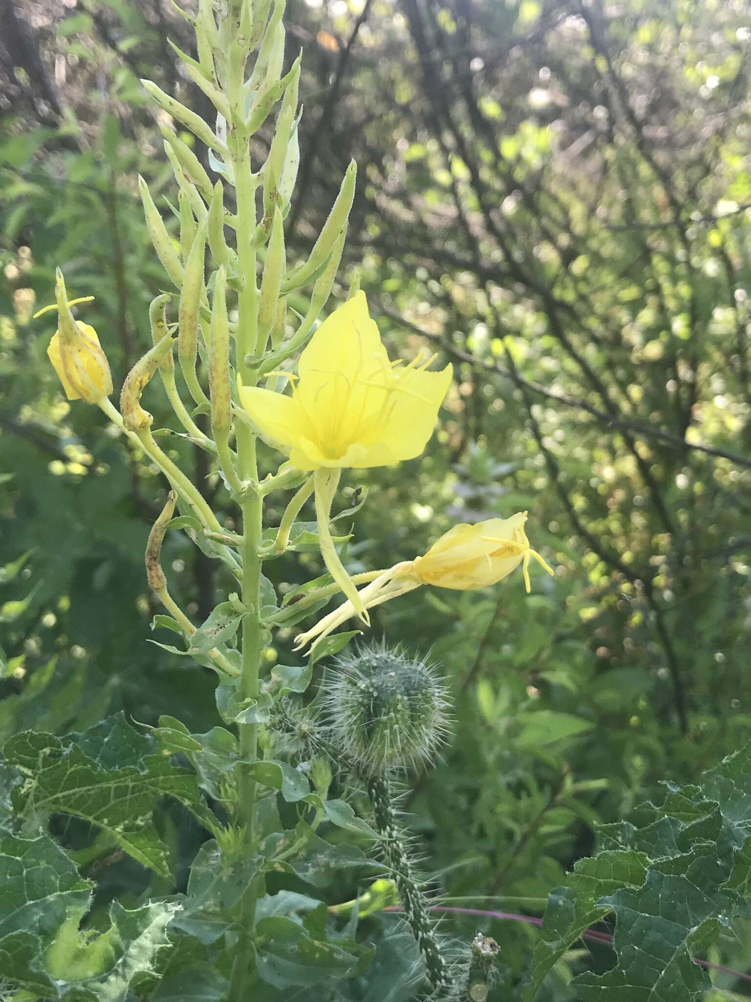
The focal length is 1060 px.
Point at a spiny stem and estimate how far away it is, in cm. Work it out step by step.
Position in the image: (407, 884)
Opposite edges: (372, 778), (443, 994)
Span in the image = sqrt((443 - 372)**2 + (994 - 778)**2) = 227 px
True span ~ 5.0 cm
Distance from the camera = focal length * true span / span in the image = 1060 * 5.0 / 227 = 23.3 cm
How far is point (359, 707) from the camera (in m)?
0.246
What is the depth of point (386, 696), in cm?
24.4
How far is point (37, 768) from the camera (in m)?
0.220
